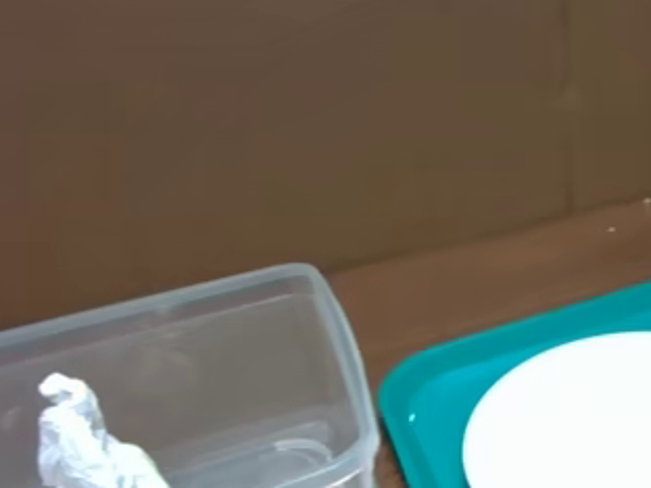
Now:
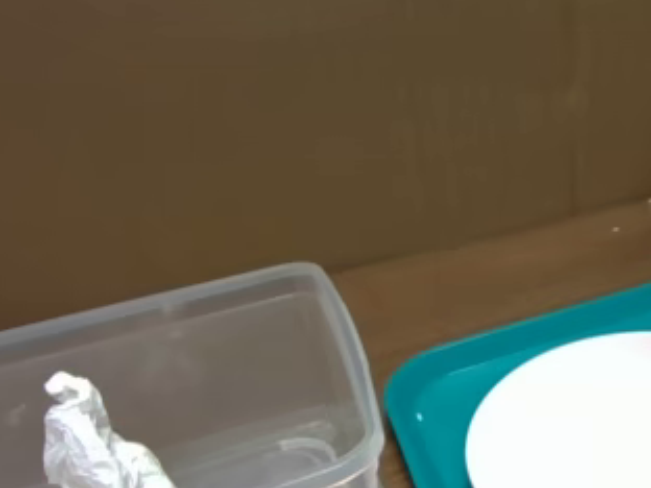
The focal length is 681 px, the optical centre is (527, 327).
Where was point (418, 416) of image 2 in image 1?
[412, 416]
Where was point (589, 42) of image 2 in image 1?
[585, 42]
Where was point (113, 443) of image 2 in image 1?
[108, 444]
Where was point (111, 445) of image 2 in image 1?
[106, 446]
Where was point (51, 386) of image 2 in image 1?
[45, 388]
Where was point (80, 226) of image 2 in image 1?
[75, 227]
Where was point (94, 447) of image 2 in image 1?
[89, 449]
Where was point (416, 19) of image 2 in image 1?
[411, 19]
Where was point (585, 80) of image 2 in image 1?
[581, 80]
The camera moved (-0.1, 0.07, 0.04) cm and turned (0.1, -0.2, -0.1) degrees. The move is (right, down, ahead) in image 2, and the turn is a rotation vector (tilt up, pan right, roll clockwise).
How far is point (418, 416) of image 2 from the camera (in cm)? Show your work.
Same point in image 1: (412, 416)
Lens distortion: small
Without the rotation = (412, 416) rotated by (-0.1, 0.2, 0.1) degrees = (414, 417)
Parallax in x = 414 - 418 = -4 px, too small to triangulate
Depth ≈ 40.4 cm
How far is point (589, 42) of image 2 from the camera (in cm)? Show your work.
Same point in image 1: (585, 42)
Lens distortion: small
Without the rotation = (585, 42) rotated by (-0.1, 0.2, 0.1) degrees = (588, 43)
Parallax in x = 588 - 589 = -1 px, too small to triangulate
Depth ≈ 59.7 cm
